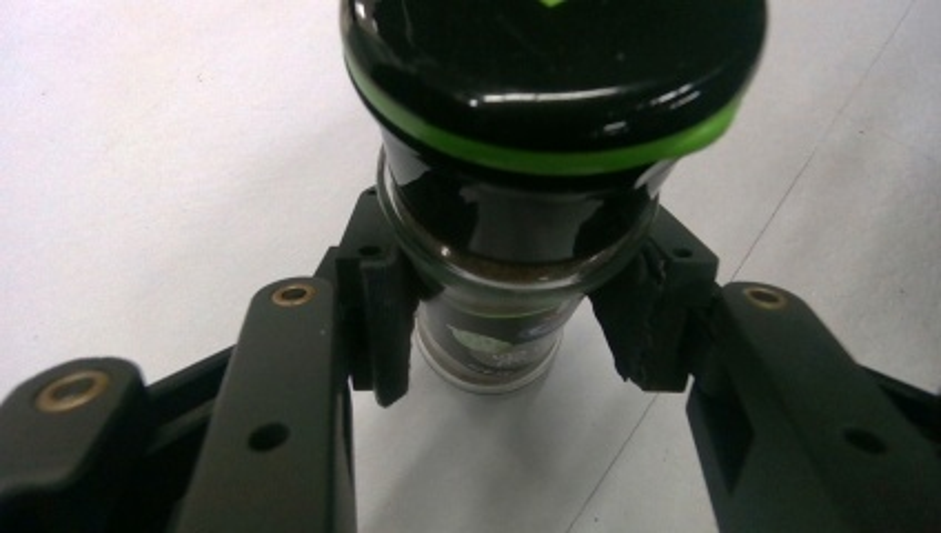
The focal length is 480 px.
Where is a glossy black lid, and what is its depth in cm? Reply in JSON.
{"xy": [518, 76], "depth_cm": 3.7}
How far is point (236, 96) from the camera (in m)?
0.18
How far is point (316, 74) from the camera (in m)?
0.18
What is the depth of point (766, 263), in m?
0.15
